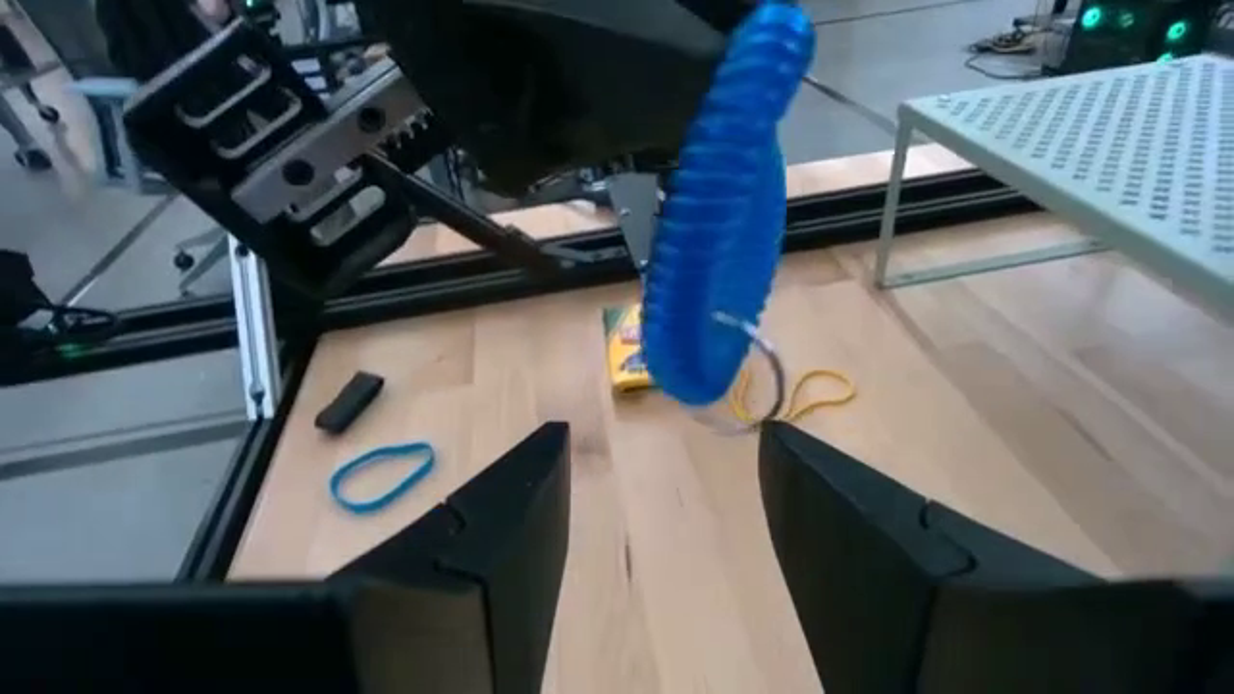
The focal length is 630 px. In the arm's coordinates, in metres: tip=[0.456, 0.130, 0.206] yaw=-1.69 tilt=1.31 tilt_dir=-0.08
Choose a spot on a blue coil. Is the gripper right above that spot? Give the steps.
Blue coil: at (718, 213)
Spot straight below the gripper: (675, 450)
Offset right in the image: about 0.010 m
Offset up in the image: about 0.001 m
Image right, in the arm's axes = (cos(yaw), sin(yaw)) = (cos(-1.69), sin(-1.69)) = (-0.119, -0.993)
Image up, in the arm's axes = (-sin(yaw), cos(yaw)) = (0.993, -0.119)
Move = offset right * image right + offset up * image up = 0.010 * (-0.119, -0.993) + 0.001 * (0.993, -0.119) = (0.000, -0.010) m
Goal = tip + move = (0.456, 0.130) + (0.000, -0.010) = (0.456, 0.120) m
Length of the move = sqrt(0.000^2 + (-0.010)^2) = 0.010 m
Lined up (within 0.02 m)? 0.010 < 0.02, so yes
